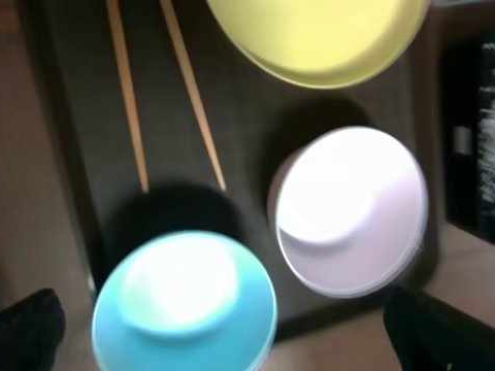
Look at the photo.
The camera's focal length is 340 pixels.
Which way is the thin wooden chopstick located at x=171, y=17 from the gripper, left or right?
The thin wooden chopstick located at x=171, y=17? left.
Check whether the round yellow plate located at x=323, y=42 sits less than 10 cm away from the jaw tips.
no
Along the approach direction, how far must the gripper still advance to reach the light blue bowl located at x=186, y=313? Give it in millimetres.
Approx. 121 mm.
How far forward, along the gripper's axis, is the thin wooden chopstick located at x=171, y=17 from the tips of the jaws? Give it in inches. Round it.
Still 7 in.
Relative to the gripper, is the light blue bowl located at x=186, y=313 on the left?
yes
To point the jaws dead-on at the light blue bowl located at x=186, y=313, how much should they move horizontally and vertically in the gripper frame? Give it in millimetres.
Shift 25 mm left and 134 mm down.
